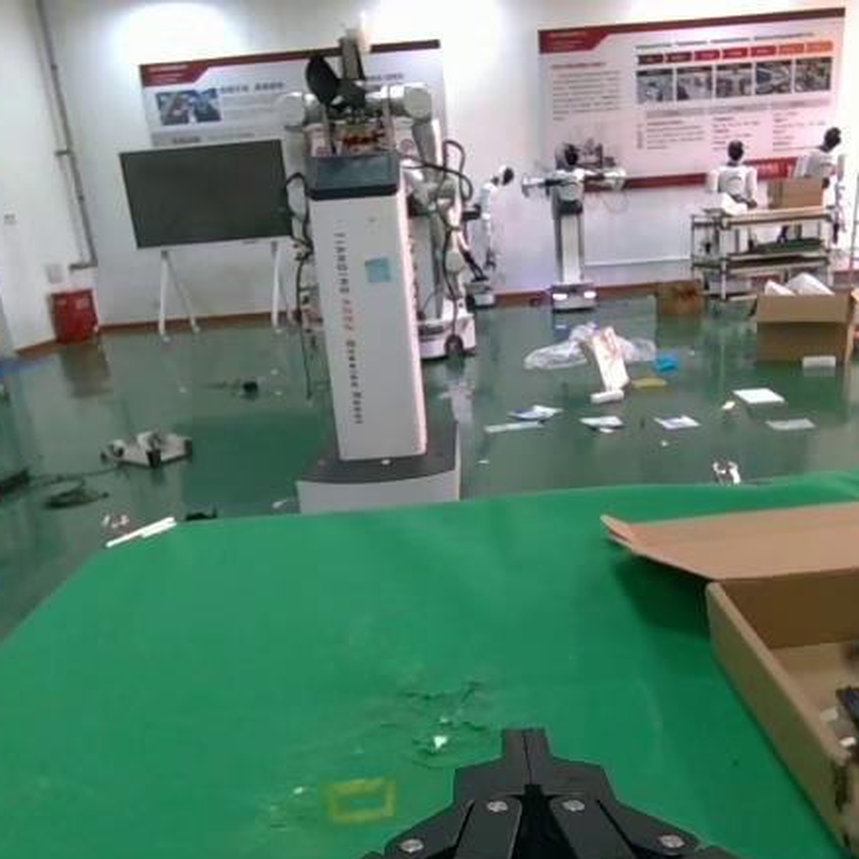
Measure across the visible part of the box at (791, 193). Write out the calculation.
Physical size ~ 36.8 cm
Endpoints: (769, 194), (822, 192)
Apparent size = sqrt((822 - 769)**2 + (194 - 192)**2) = 53 px
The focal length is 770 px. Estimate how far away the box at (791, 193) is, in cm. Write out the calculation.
Distance = focal length * physical size / apparent size = 770 * 36.8 / 53 = 534.6 cm
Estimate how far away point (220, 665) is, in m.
0.572
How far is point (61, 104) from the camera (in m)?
6.241
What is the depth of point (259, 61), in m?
6.063
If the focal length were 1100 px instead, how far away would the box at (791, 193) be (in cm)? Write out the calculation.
Distance = focal length * physical size / apparent size = 1100 * 36.8 / 53 = 763.8 cm
